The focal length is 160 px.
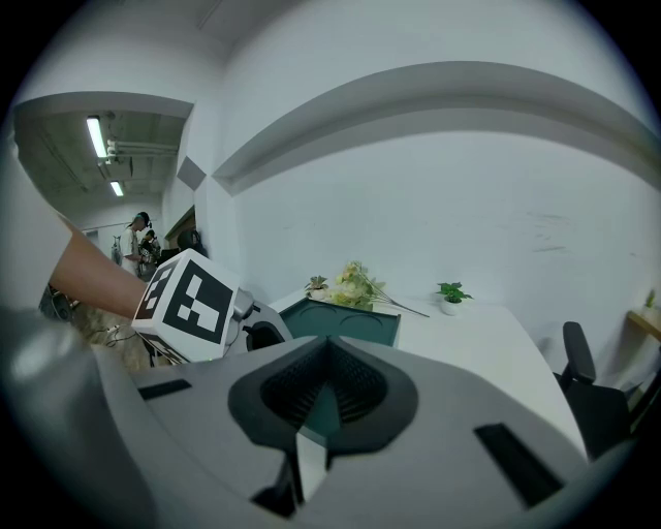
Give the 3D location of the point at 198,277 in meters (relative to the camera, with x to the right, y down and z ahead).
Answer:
(-0.104, 0.012, 0.101)

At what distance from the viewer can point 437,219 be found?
42.4 centimetres

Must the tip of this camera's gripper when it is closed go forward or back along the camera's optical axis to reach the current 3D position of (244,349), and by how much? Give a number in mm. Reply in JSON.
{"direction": "forward", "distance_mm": 38}

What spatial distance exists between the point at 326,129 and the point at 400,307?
2.433 feet

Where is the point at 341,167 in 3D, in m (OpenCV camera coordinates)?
(0.037, -0.365, 0.550)

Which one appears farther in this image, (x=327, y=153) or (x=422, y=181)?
(x=327, y=153)

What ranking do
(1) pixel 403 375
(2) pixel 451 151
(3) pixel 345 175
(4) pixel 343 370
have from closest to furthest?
(1) pixel 403 375 → (4) pixel 343 370 → (2) pixel 451 151 → (3) pixel 345 175

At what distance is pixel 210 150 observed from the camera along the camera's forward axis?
2.563 feet

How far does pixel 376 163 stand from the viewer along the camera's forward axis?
48.2cm

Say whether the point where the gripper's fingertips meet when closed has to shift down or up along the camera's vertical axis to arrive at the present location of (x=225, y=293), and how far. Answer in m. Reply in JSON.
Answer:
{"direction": "up", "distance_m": 0.025}

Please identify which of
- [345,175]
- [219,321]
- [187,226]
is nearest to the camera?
[219,321]

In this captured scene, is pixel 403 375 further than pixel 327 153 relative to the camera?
No

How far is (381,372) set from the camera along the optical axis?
6.7cm

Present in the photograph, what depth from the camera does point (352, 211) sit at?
1.852ft

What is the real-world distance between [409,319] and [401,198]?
37.6cm

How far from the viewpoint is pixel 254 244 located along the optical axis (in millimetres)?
928

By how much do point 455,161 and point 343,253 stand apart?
1.664 feet

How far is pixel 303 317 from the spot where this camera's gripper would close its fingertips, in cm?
24.1

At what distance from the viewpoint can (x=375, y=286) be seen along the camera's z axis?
0.499 m

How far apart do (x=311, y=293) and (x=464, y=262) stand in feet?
1.739

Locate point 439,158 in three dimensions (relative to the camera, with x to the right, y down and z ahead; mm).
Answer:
(335, -323, 377)

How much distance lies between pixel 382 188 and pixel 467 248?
1.104 ft

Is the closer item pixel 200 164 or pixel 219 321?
pixel 219 321

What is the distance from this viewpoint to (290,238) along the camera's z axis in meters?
0.753

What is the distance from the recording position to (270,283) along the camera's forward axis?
3.014ft

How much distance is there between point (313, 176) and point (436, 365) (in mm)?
710

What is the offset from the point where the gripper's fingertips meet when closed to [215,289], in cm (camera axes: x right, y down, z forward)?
(-9.1, -3.0, 0.6)
